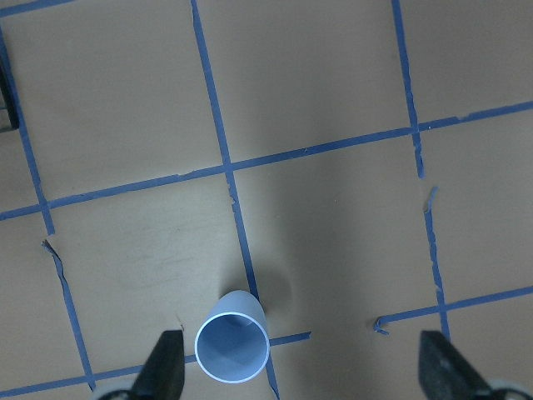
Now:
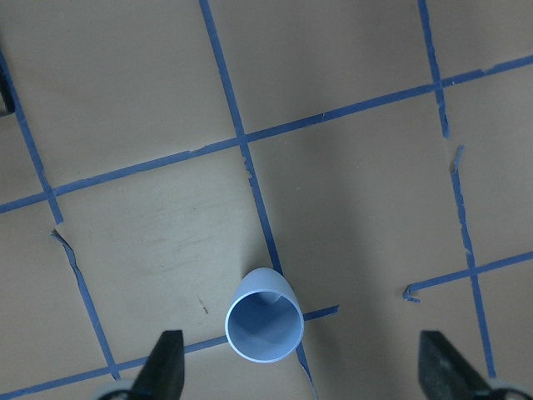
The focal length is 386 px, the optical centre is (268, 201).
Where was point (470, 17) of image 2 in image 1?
[448, 68]
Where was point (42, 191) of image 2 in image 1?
[37, 203]
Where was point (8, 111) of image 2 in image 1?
[13, 127]
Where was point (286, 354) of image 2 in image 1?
[252, 376]
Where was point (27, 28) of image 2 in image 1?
[37, 53]
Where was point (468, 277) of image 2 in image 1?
[437, 314]
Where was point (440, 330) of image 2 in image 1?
[409, 363]
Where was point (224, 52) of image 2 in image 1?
[216, 87]
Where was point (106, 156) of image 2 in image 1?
[99, 174]
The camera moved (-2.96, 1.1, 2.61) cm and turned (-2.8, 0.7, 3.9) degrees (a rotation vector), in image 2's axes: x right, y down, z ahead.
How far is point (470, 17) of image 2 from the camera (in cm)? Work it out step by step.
In image 1: (448, 68)
Lens distortion: small
Corrected for the turn = (448, 68) rotated by (2.8, -0.7, -3.9) degrees = (435, 35)
Shift in x = 435 - 470 = -35 px
Pixels from centre = 435 - 268 = 167 px
Depth = (focal length * move right - pixels from centre * move ahead) / shift = (386 * (-2.96) - 167 * 2.61) / (-35) = (-1142.56 - 435.87) / (-35) = -1578.43 / (-35) = 45.1 cm
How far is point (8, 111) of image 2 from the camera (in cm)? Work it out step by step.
In image 1: (13, 127)
Lens distortion: small
Corrected for the turn = (13, 127) rotated by (2.8, -0.7, -3.9) degrees = (-2, 125)
Shift in y = 125 - 111 = 14 px
Pixels from centre = 125 - 201 = -76 px
Depth = (focal length * move down - pixels from centre * move ahead) / shift = (386 * 1.1 - (-76) * 2.61) / 14 = (424.6 - (-198.36)) / 14 = 622.96 / 14 = 44.5 cm
